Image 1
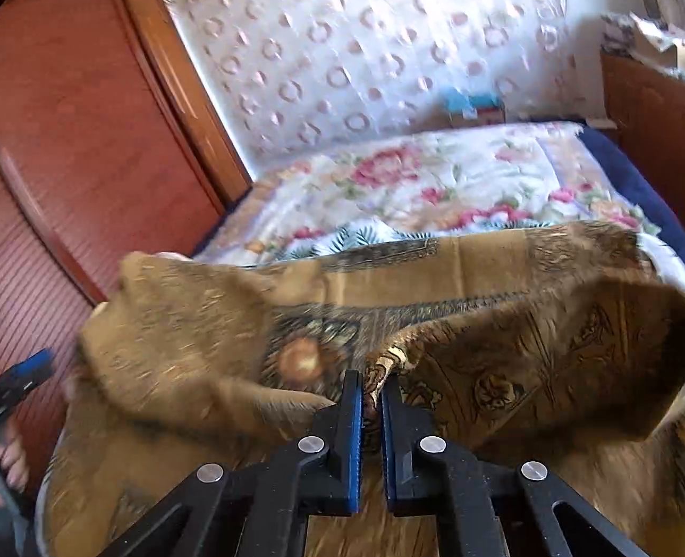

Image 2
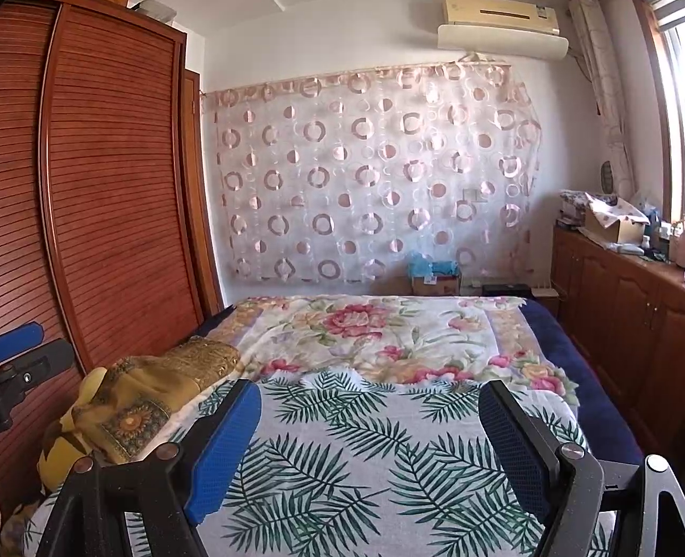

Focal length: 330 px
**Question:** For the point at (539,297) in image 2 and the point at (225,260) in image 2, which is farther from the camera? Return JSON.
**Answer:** {"value": "point at (225,260) in image 2"}

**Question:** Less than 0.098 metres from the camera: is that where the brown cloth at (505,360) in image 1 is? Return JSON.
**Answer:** {"value": false}

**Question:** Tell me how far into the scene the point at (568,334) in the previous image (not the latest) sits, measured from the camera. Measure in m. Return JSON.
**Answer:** {"value_m": 0.14}

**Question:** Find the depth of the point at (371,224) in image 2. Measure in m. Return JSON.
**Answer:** {"value_m": 2.19}

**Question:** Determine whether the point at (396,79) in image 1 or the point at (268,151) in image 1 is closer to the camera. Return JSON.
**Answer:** {"value": "point at (396,79) in image 1"}

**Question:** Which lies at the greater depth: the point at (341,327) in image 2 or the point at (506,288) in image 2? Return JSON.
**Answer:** {"value": "point at (506,288) in image 2"}

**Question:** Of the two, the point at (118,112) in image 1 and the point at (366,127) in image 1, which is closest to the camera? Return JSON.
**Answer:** {"value": "point at (118,112) in image 1"}

